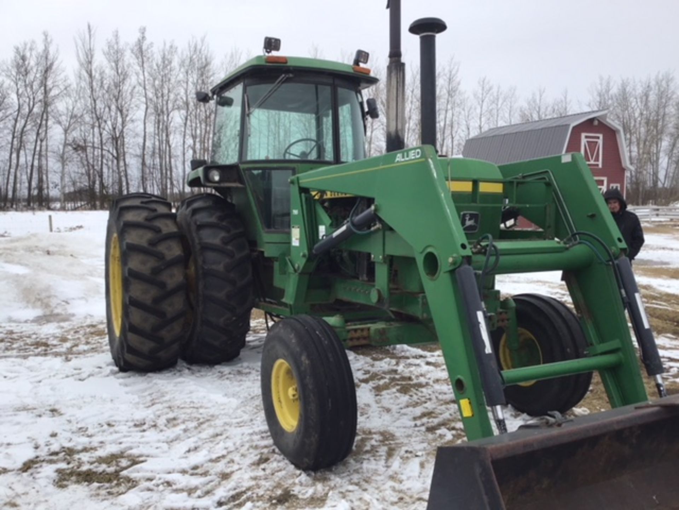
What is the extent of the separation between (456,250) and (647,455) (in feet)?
4.04

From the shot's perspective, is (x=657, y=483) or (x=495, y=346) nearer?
(x=657, y=483)

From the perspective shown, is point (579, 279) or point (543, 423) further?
point (579, 279)

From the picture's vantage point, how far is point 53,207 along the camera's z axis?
38.7 metres

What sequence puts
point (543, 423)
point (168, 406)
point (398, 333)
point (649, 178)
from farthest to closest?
point (649, 178), point (168, 406), point (398, 333), point (543, 423)

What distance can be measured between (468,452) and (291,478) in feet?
4.53

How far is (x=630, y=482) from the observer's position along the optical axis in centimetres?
258

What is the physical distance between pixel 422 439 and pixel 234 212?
264 centimetres

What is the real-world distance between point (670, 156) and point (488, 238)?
6284 cm

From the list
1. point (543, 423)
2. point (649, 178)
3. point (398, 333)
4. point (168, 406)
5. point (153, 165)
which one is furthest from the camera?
point (649, 178)

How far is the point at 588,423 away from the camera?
8.23ft

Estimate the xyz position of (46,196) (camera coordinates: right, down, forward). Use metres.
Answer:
(-20.11, -4.04, 40.72)

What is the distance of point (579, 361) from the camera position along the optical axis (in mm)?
3021

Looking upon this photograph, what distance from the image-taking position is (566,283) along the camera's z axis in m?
3.42

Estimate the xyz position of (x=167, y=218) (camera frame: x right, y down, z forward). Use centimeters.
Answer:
(-152, -32, 524)

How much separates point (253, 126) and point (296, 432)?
275 cm

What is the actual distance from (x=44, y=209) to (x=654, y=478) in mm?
37292

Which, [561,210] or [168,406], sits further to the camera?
[168,406]

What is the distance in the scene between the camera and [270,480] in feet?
10.8

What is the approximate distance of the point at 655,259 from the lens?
16453mm

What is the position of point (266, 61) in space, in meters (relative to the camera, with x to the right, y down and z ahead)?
(-0.60, -1.59, 4.89)

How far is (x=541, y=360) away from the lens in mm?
4219

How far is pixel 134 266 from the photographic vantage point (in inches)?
193
